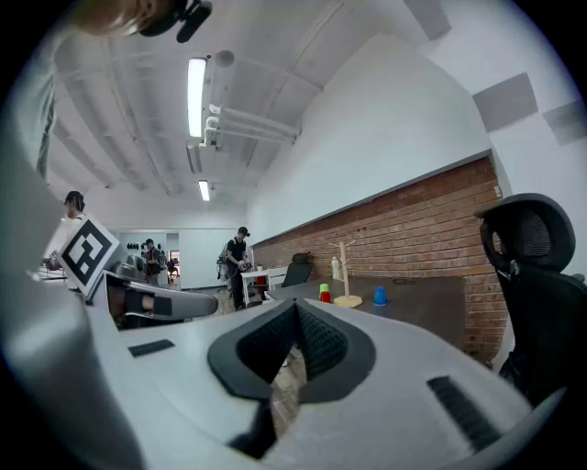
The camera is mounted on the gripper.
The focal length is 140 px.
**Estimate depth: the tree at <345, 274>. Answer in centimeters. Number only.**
71

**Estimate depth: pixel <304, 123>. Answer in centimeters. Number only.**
176

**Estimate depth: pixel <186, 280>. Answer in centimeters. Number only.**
390

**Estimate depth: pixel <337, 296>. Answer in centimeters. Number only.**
79

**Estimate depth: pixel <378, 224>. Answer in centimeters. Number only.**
108

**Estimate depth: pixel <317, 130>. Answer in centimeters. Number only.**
152

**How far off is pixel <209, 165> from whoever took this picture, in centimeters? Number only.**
230

